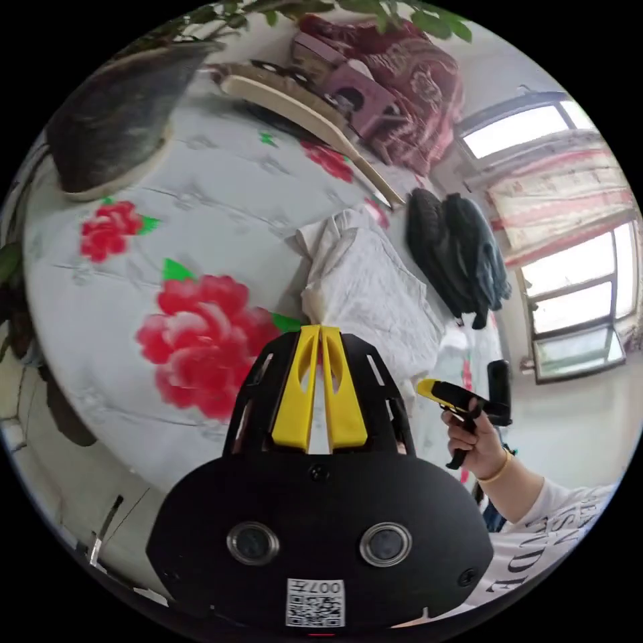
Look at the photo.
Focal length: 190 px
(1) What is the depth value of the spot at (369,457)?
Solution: Close to 2.0 in.
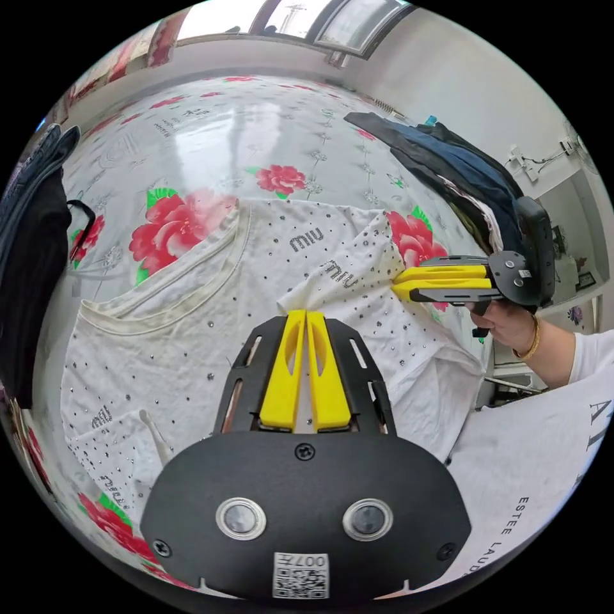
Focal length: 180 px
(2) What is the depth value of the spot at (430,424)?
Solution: Close to 7.8 in.
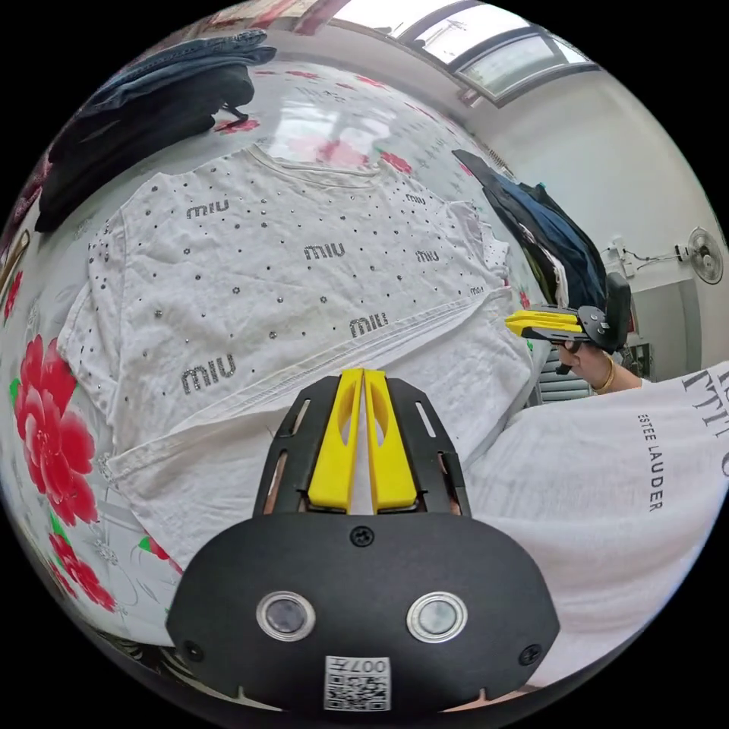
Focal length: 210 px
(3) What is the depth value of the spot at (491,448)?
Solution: Close to 11.1 in.
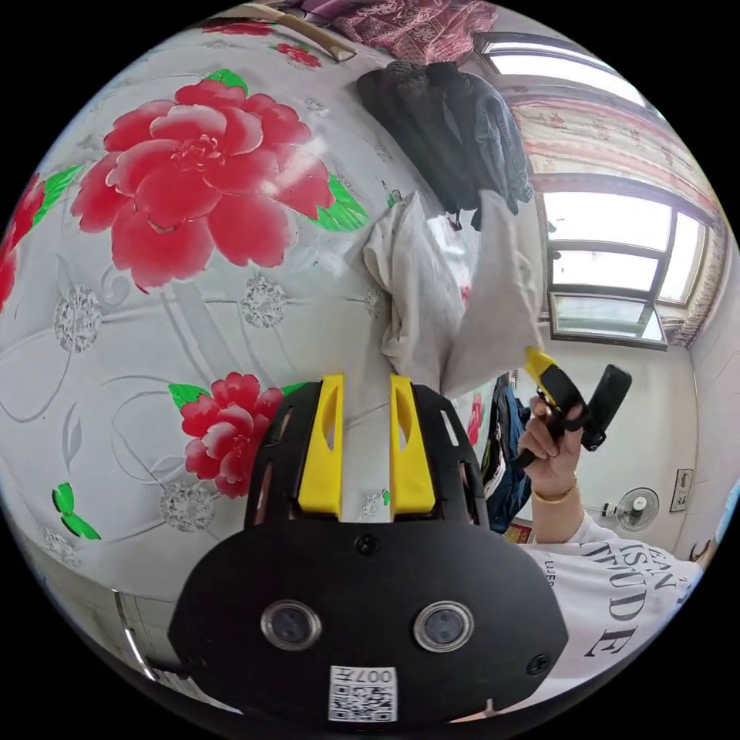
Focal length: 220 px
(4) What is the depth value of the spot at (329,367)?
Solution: Close to 6.8 in.
